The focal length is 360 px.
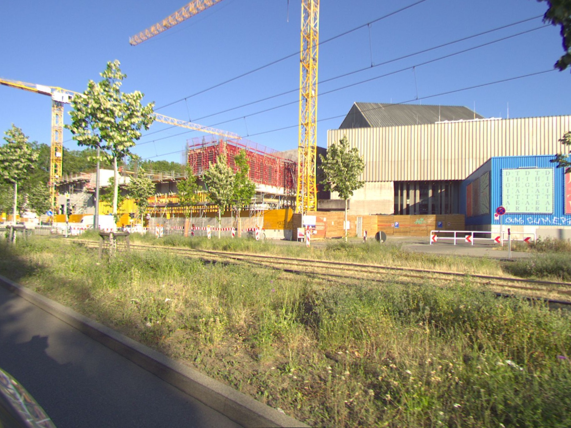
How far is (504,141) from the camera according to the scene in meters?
52.0

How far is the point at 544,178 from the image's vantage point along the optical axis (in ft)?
110

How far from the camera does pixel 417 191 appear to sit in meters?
58.0

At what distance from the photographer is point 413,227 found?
42.1 m

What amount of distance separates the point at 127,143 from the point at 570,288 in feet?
38.3

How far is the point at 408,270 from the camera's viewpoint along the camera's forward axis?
1224 centimetres

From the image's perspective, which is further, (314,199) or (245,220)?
(314,199)

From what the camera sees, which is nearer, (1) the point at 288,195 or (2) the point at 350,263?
(2) the point at 350,263

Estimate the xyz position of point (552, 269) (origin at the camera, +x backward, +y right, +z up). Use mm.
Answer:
(-10364, 7948, -1614)

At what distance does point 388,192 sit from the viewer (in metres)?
57.3

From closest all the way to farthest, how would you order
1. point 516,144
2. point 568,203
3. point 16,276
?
point 16,276, point 568,203, point 516,144

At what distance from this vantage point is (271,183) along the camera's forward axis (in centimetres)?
5669

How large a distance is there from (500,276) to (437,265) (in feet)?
7.58

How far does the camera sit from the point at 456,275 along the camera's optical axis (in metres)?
10.8

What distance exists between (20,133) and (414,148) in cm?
5179

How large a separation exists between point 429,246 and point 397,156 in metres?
31.8

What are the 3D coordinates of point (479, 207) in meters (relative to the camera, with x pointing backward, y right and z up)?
(-40.33, 22.40, 0.78)

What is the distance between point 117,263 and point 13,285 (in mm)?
1937

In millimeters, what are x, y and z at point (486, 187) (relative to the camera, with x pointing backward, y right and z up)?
(-36673, 21115, 2662)

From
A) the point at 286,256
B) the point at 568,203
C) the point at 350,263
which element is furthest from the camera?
the point at 568,203

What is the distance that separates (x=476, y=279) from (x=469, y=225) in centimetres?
4206

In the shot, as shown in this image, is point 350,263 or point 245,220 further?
point 245,220

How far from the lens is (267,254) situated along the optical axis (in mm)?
17942
